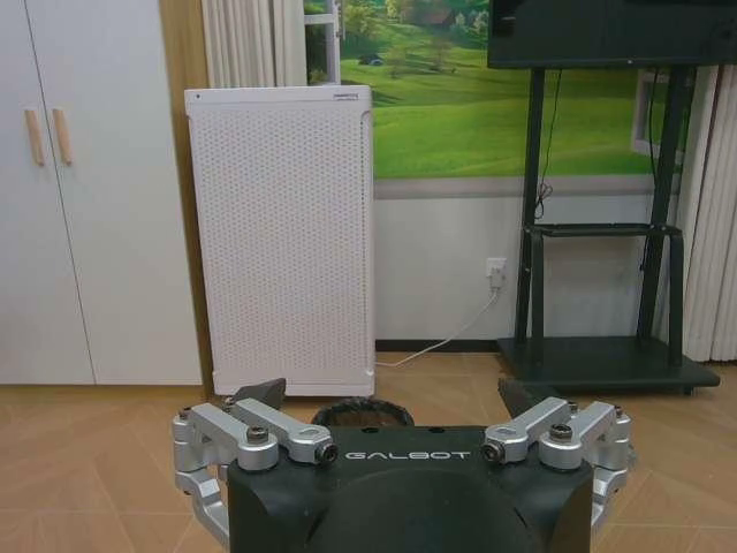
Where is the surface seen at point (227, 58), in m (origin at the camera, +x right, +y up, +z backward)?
(-0.521, 0.831, -1.667)

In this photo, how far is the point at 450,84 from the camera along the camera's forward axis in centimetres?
179.7

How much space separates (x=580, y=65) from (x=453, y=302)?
1025mm

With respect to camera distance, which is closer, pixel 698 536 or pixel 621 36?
pixel 698 536

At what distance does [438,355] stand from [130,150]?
1.442 metres

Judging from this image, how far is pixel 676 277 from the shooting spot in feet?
5.520

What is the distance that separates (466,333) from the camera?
6.767ft

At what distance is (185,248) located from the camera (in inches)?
59.15

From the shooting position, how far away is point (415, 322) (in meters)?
2.061

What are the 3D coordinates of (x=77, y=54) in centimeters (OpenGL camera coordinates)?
(-87.7, 69.0, -136.1)

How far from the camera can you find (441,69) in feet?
5.857

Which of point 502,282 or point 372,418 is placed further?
point 502,282

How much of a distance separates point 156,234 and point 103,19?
646 millimetres

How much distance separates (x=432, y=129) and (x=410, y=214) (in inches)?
14.00

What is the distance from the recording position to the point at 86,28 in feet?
4.401

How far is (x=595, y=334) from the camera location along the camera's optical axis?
6.672 feet

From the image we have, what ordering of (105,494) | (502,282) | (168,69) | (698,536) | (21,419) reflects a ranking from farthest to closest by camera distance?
(502,282) > (21,419) > (168,69) > (105,494) > (698,536)

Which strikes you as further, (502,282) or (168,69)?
(502,282)

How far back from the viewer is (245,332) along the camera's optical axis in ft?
5.043

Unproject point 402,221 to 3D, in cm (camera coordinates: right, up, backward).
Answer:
(14.3, 26.4, -194.7)

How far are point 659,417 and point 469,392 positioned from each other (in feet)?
2.085

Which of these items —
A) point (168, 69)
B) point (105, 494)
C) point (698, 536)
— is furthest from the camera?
point (168, 69)

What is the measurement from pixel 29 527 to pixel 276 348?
0.773 m
